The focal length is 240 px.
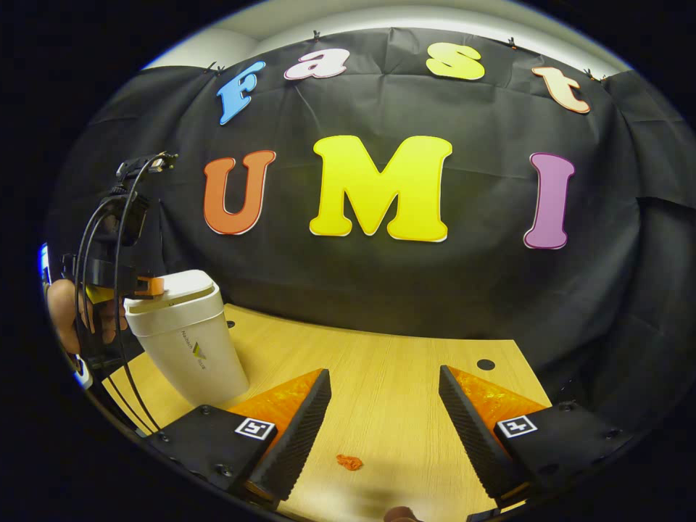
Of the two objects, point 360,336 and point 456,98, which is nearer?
point 456,98

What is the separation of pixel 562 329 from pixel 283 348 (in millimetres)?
893

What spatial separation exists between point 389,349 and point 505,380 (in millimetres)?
348

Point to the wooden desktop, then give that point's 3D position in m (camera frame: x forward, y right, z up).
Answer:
(386, 378), at (0.503, 0.084, -0.328)

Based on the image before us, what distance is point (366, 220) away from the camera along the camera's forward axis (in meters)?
0.595

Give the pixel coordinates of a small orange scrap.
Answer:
(350, 462)

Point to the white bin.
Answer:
[191,347]

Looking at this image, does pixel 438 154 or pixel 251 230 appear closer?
pixel 438 154

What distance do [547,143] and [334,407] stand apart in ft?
3.041

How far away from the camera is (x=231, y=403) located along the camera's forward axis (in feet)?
1.259

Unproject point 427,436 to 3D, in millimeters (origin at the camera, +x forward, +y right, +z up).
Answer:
(304, 133, -386)

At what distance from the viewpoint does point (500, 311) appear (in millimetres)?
557

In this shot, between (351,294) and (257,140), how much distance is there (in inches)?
25.43

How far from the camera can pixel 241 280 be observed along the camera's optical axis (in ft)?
2.564

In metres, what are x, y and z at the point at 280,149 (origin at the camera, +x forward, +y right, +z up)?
(0.617, -0.219, 0.382)

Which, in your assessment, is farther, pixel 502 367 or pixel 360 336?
pixel 360 336

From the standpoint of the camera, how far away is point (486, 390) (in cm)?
9.2

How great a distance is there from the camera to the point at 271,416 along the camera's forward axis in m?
0.083

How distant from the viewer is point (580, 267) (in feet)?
1.368

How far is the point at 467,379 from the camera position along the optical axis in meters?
0.109
